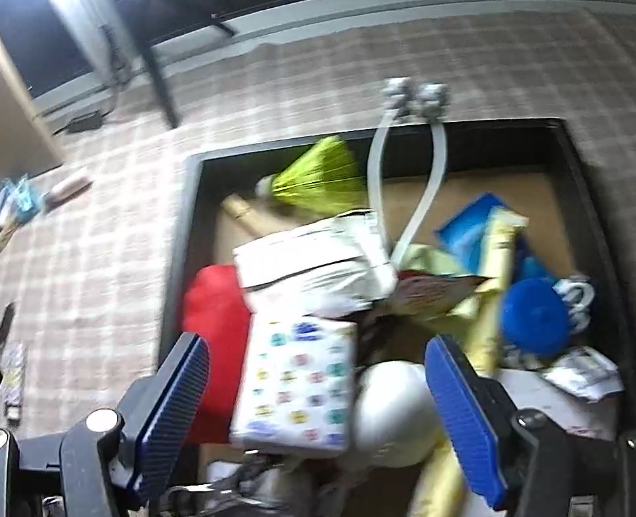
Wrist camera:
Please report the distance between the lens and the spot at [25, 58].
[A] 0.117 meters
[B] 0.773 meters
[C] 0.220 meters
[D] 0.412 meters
D

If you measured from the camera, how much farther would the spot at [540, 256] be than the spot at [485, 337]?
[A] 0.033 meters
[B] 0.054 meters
B

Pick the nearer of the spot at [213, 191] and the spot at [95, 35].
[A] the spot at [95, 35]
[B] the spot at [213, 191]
B

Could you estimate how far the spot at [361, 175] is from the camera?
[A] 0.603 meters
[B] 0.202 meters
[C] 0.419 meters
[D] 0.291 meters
D

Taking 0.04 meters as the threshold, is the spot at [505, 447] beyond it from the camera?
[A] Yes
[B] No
A

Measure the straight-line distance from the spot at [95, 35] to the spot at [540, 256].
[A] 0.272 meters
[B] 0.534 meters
B

